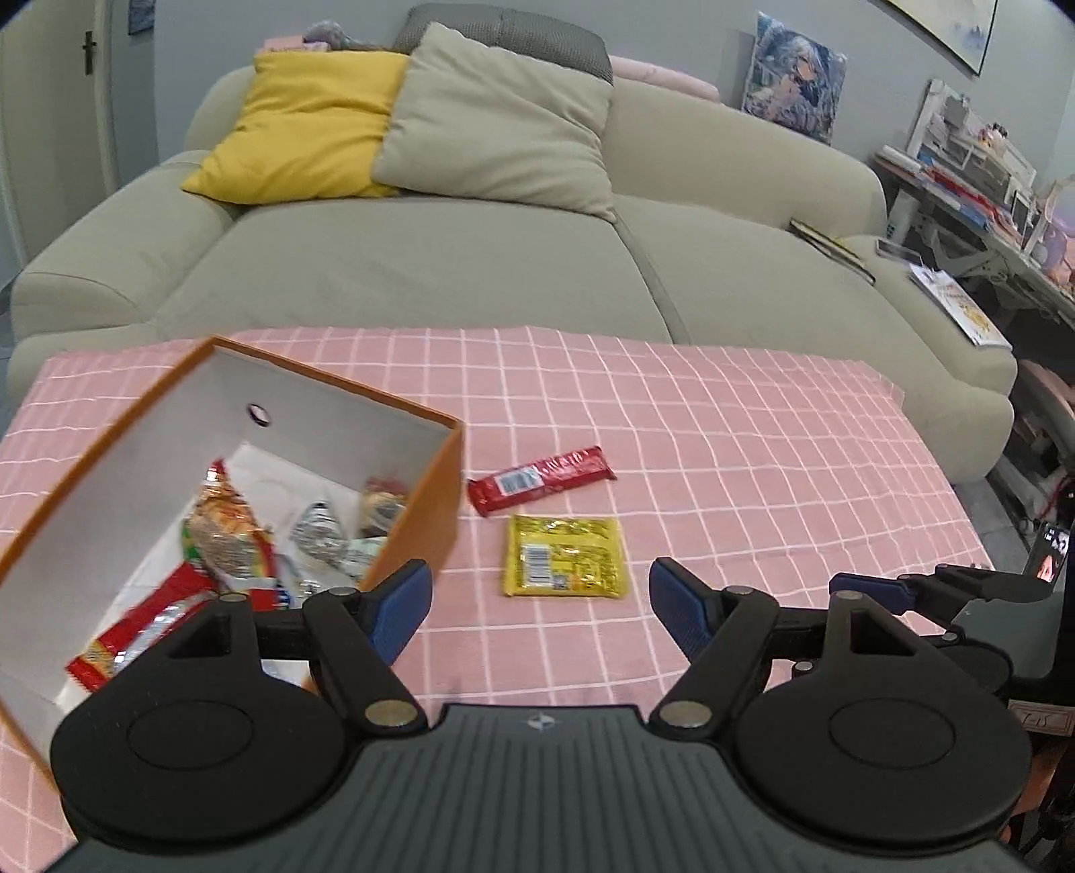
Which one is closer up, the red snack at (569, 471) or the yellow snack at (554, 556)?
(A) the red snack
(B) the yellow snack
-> B
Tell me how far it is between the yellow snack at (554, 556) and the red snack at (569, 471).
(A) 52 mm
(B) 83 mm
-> B
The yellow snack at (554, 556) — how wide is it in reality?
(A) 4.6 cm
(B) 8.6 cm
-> B
